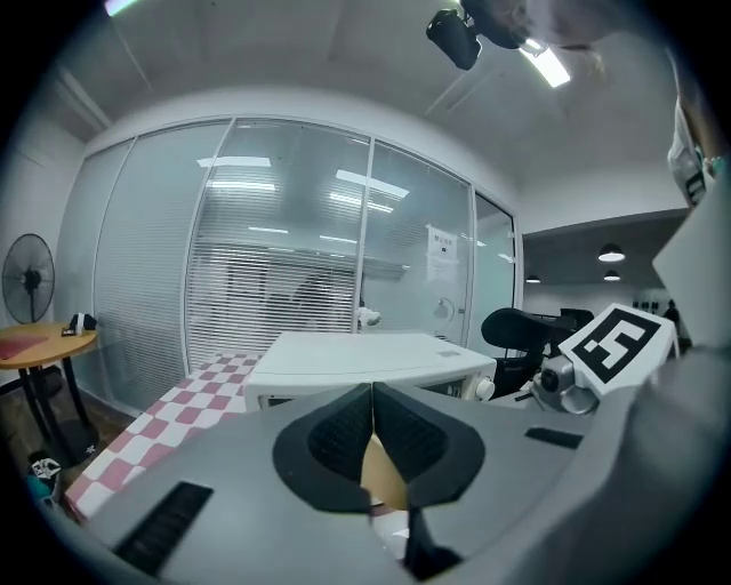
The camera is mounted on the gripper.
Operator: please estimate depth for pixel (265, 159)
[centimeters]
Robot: The depth is 86.8 centimeters.
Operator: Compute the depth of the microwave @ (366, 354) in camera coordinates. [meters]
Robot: I'd say 0.303 meters.
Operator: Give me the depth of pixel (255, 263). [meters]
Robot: Roughly 0.898 meters.
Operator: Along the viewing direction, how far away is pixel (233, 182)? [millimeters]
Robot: Depth: 815 millimeters.
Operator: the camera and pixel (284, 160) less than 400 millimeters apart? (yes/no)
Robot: No
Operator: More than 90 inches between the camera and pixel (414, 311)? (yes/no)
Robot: No
